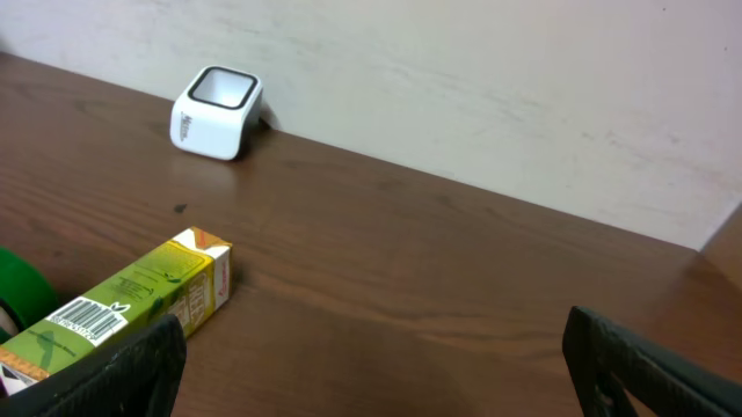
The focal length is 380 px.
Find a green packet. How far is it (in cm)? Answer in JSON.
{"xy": [176, 283], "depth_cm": 22.9}
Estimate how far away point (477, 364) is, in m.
0.310
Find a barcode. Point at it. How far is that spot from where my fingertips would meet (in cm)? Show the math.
Where the fingertips would meet: pixel (366, 345), depth ~ 9.5 cm
Barcode: pixel (86, 317), depth ~ 19.3 cm
Forward = object depth - fingertip depth = 19.3 - 9.5 = 9.8 cm
Right of the fingertips ~ -14.6 cm
Down from the fingertips ~ 2.3 cm
Total distance = sqrt(forward**2 + right**2 + down**2) = sqrt(9.8**2 + (-14.6)**2 + 2.3**2) = 17.7 cm
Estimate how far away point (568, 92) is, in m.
0.549
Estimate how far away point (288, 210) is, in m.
0.430
